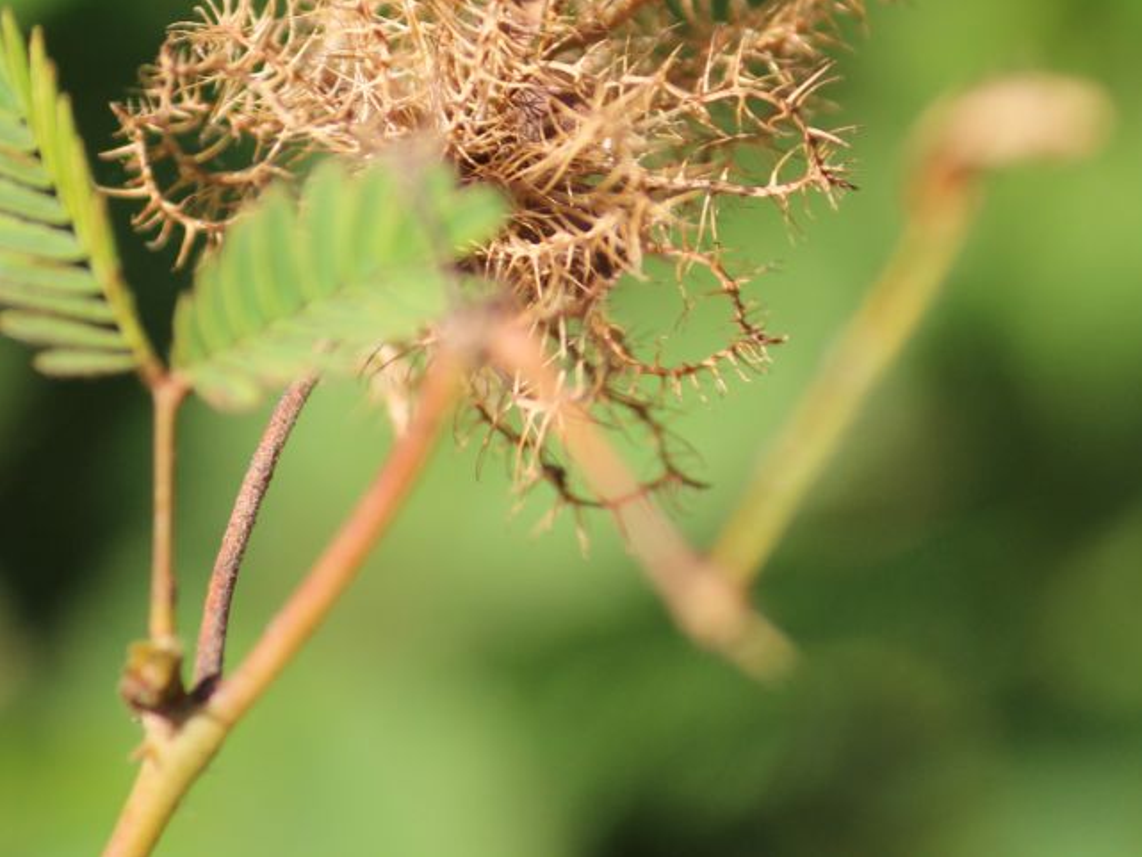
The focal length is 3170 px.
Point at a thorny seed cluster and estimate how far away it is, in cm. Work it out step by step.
Location: (533, 57)
Edges: (163, 50), (827, 72)
Size in pixels = √((827 - 163)² + (72 - 50)²) = 664 px
Physical size ≈ 2.4 cm
Distance = focal length × physical size / size in pixels = 3170 × 2.4 / 664 = 11.5 cm
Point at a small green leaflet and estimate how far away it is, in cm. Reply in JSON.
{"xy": [22, 200], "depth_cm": 11.2}
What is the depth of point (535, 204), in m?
0.11
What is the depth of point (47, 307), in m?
0.11
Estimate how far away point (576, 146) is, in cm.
10.8
